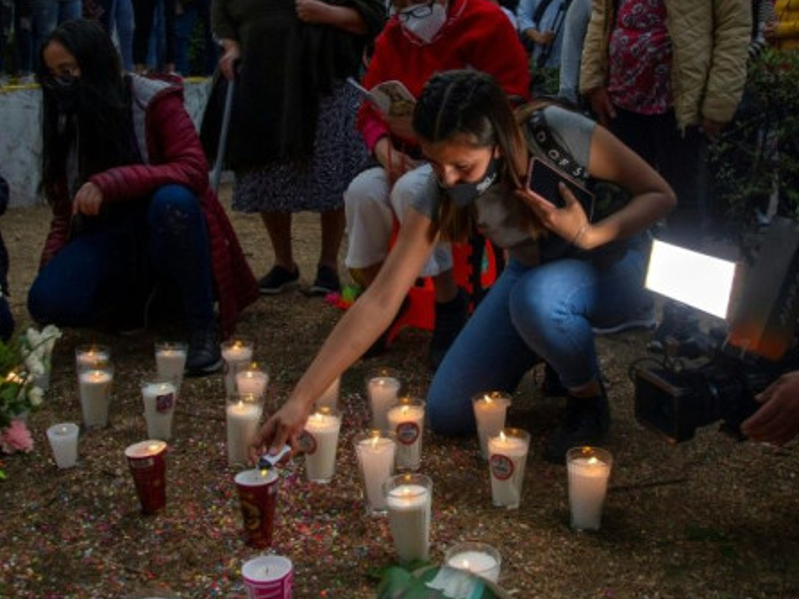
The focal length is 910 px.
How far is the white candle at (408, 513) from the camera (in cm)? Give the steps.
Endpoints: (408, 473), (408, 564)
Actual size: about 23.9 cm
Size in pixels = 564 - 473 = 91 px
Distance from the camera = focal length * actual size / size in pixels = 910 * 23.9 / 91 = 239.0 cm
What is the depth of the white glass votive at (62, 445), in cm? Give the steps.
Endpoints: (62, 422), (62, 469)
Actual size: about 15.6 cm
Size in pixels = 469 - 422 = 47 px
Distance from the camera = focal length * actual size / size in pixels = 910 * 15.6 / 47 = 302.0 cm
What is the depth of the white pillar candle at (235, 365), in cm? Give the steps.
Endpoints: (232, 339), (235, 394)
Actual size: about 22.0 cm
Size in pixels = sqrt((235 - 232)^2 + (394 - 339)^2) = 55 px
Distance from the camera = focal length * actual size / size in pixels = 910 * 22.0 / 55 = 364.0 cm
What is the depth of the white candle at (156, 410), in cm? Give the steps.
Endpoints: (157, 380), (157, 440)
Actual size: about 21.3 cm
Size in pixels = 440 - 380 = 60 px
Distance from the camera = focal length * actual size / size in pixels = 910 * 21.3 / 60 = 323.1 cm
